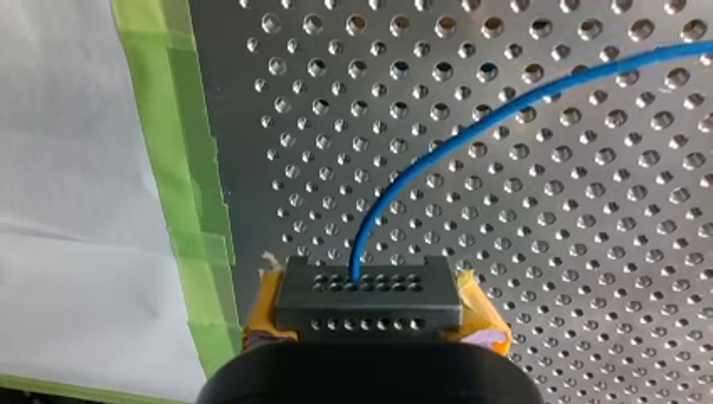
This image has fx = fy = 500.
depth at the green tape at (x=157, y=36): 250 mm.
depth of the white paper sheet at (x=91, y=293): 399 mm.
